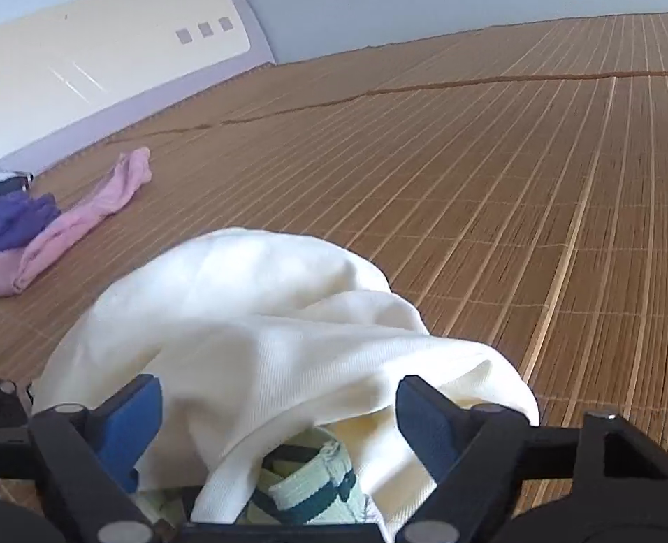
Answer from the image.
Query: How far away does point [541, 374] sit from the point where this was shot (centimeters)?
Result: 23.2
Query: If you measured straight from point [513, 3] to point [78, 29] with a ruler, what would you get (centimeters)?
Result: 141.8
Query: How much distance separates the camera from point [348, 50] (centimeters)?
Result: 184.7
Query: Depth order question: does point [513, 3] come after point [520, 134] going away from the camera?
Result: Yes.
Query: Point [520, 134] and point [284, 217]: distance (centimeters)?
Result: 27.2
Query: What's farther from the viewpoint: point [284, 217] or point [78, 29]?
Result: point [78, 29]
